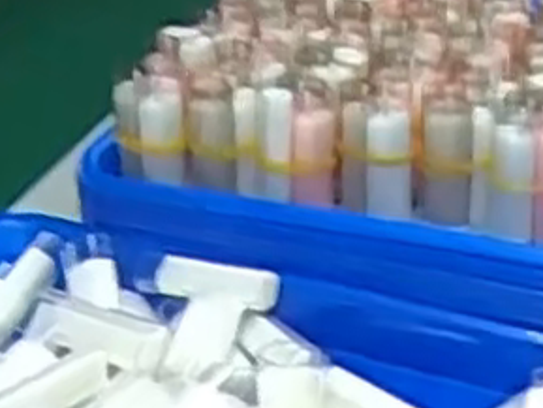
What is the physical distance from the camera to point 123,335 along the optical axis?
0.50 m

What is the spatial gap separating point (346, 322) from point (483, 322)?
0.06 meters

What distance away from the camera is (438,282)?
20.95 inches

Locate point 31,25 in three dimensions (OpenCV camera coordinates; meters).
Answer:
(-0.284, -0.212, 1.478)

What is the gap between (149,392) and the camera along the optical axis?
0.47 metres

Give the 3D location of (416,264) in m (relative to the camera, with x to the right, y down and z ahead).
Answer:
(0.062, 0.026, 0.532)

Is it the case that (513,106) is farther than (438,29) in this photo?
No

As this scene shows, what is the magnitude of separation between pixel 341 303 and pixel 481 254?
0.07 meters

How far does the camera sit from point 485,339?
528mm

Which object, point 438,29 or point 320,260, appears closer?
point 320,260

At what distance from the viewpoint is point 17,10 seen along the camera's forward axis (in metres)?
1.47

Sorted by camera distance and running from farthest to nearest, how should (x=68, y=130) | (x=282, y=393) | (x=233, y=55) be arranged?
(x=68, y=130) → (x=233, y=55) → (x=282, y=393)

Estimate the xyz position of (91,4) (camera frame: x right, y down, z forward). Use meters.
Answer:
(-0.212, -0.235, 1.467)

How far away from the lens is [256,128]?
1.827ft

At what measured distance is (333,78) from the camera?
568 mm

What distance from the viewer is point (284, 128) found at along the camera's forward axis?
55.4 cm

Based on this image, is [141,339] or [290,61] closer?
[141,339]

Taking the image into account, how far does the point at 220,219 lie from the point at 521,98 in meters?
0.14

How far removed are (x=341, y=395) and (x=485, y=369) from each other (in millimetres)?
85

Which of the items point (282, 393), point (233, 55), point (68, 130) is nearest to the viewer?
point (282, 393)

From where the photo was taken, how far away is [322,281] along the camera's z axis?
0.55 m

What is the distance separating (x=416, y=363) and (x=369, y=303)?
33mm

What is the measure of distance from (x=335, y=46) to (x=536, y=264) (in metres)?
0.15
